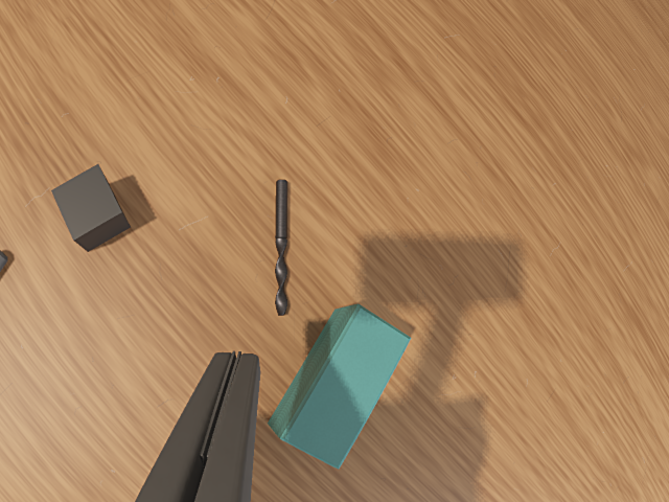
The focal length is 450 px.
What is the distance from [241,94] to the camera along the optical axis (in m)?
0.198

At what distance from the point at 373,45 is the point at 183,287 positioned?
15.9 centimetres

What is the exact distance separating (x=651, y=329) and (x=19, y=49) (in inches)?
16.26

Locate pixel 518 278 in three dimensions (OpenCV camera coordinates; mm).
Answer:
(97, 15, 224)

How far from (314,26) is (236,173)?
94mm

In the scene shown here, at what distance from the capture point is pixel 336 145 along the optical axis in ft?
0.679

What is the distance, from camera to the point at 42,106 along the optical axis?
0.555 ft

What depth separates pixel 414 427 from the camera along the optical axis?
192 mm

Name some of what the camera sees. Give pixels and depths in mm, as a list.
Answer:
- block (339, 384): 153 mm

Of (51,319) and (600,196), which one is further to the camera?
(600,196)

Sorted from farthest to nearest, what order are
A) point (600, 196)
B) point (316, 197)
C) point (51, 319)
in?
point (600, 196) → point (316, 197) → point (51, 319)

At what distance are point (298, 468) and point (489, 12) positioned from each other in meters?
0.292

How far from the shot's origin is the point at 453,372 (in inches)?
7.96

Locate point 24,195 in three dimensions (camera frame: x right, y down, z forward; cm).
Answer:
(-13.3, -2.4, 16.1)

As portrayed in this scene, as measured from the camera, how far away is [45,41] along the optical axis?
17.4 centimetres

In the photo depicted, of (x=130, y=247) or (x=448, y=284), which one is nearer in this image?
(x=130, y=247)

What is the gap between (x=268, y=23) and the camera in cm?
21.0

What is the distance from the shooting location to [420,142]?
0.726 feet
